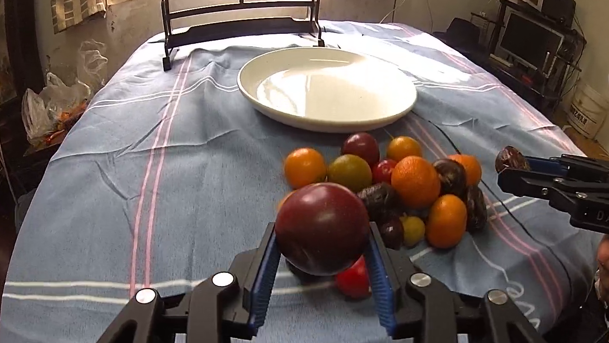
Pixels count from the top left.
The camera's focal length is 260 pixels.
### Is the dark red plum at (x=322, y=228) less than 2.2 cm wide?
Nope.

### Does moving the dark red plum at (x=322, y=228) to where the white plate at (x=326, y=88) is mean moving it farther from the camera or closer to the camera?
Farther.

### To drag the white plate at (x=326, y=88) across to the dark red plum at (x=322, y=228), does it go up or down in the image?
Down.

